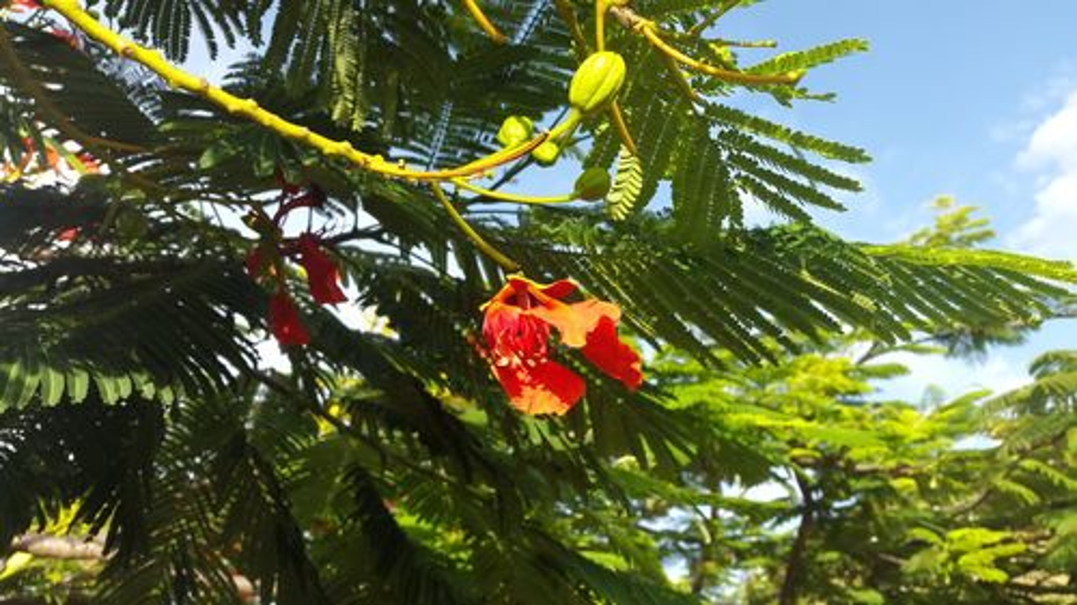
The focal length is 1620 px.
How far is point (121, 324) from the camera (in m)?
1.106
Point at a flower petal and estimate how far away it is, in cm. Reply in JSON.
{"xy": [576, 319], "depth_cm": 77.4}
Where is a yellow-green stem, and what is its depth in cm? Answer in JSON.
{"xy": [513, 197], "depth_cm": 72.3}
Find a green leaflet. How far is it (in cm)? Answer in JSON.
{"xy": [625, 186], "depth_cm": 84.5}
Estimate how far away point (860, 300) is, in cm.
103.2
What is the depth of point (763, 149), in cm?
97.4
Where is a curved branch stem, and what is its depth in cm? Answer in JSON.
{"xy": [474, 233], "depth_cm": 77.4}
